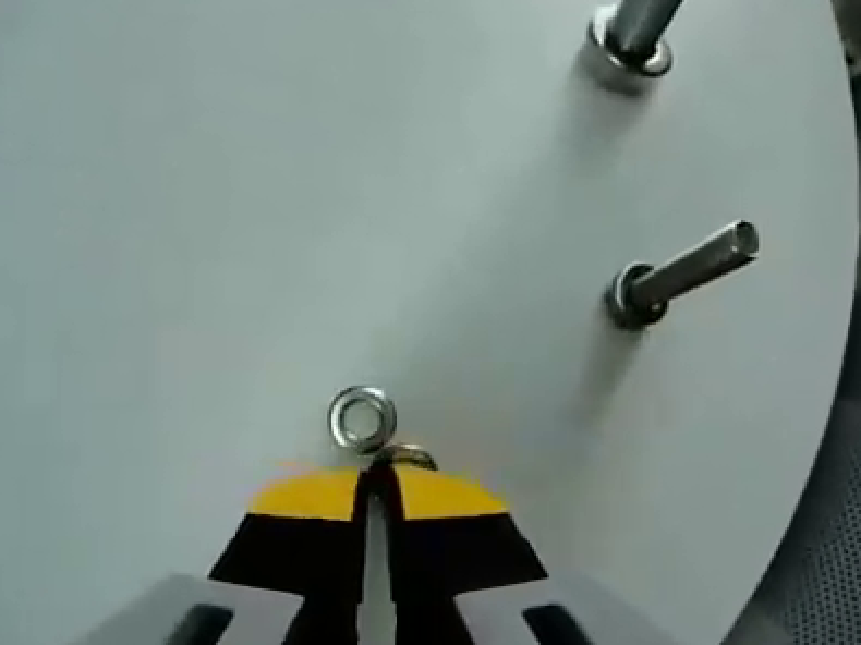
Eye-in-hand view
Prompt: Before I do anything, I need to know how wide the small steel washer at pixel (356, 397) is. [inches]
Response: 0.8 in

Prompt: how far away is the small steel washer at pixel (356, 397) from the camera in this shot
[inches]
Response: 5.1 in

